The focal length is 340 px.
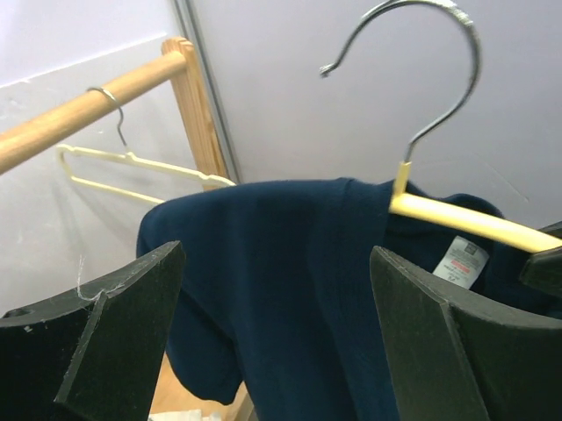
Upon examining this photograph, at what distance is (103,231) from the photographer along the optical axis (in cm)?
62.3

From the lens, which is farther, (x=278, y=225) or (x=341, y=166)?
(x=341, y=166)

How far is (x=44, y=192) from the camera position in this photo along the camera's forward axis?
1.739ft

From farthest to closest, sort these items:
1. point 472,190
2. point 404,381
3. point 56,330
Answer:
point 472,190
point 404,381
point 56,330

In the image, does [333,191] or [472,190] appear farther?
[472,190]

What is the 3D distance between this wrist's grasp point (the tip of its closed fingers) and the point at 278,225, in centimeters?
4.3

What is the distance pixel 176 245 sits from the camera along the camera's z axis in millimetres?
141

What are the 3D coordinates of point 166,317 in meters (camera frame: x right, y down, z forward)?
(-0.043, 0.039, 0.128)

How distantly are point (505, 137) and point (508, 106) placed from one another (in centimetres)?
4.3

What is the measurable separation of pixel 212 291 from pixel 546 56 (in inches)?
17.98

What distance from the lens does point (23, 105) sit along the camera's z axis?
484mm

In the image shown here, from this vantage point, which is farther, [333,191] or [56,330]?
[333,191]

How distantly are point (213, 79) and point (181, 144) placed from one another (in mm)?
151

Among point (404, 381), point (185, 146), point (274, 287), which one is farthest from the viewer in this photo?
point (185, 146)

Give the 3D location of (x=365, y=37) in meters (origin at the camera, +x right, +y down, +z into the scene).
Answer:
(0.123, -0.255, 0.498)

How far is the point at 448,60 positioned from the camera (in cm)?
45.4

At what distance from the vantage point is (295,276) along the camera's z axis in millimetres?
202

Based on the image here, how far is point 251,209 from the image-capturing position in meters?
0.195

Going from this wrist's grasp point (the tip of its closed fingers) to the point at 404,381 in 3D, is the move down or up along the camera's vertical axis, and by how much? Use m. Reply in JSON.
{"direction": "down", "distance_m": 0.037}

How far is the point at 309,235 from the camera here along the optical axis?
0.602ft

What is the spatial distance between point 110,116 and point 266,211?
51.3cm

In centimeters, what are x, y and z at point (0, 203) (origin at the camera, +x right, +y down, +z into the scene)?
(-40.3, -1.2, 48.8)

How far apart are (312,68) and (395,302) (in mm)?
533

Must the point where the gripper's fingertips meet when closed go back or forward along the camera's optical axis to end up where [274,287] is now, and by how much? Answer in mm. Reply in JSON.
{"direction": "forward", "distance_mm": 61}

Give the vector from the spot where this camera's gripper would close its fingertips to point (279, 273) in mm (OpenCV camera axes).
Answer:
(1, 20, 56)

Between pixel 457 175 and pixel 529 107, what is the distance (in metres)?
0.136

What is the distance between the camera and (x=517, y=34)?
400mm
